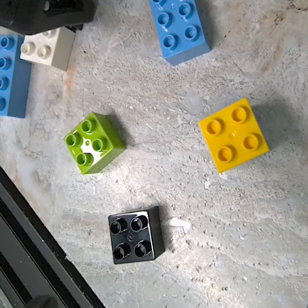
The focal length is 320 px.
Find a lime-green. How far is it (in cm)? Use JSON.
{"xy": [94, 142], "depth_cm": 22.8}
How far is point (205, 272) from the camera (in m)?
0.222
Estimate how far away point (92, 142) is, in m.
0.228
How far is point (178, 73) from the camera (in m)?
0.233
